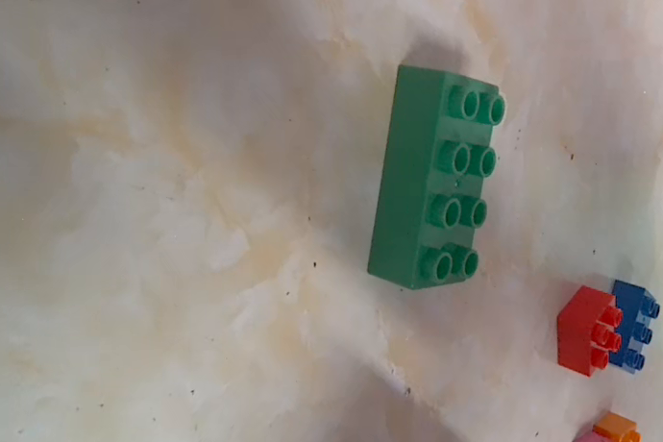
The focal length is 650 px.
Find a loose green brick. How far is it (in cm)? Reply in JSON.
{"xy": [435, 188], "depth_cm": 19.6}
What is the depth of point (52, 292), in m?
0.128
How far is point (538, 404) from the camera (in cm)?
34.0
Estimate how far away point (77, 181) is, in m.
0.128
